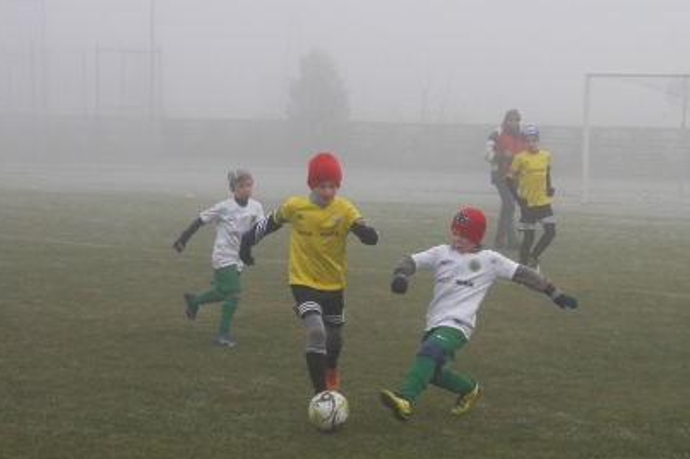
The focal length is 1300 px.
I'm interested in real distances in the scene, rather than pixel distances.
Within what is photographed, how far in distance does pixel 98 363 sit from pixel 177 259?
7.88 m

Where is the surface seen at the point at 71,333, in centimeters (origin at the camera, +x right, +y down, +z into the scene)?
(-249, 96, 1232)

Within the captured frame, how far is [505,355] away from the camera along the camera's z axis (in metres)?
11.2

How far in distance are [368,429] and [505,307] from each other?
5.81 meters

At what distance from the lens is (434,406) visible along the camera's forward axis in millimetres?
9127

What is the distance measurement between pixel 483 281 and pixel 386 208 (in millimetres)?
20615

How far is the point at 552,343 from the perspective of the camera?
11.8m

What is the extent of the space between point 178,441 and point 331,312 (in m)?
1.58

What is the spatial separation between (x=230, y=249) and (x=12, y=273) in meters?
5.60

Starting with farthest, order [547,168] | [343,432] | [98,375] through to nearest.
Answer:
[547,168]
[98,375]
[343,432]

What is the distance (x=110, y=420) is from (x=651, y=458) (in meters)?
3.55

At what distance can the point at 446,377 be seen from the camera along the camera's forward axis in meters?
8.60

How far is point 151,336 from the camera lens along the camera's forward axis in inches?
480

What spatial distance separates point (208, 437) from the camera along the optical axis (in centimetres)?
820

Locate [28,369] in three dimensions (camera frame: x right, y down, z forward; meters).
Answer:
(-2.47, 1.11, 10.57)

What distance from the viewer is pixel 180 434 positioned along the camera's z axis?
27.3 feet

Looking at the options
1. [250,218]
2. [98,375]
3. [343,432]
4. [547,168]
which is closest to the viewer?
[343,432]

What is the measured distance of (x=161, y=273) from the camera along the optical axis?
55.7 feet

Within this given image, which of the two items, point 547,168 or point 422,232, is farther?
point 422,232

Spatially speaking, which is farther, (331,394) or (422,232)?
(422,232)

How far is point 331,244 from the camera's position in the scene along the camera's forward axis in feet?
29.7

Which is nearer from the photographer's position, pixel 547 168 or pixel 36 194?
pixel 547 168

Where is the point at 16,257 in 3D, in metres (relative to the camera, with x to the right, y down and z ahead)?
(-4.47, 0.41, 18.60)
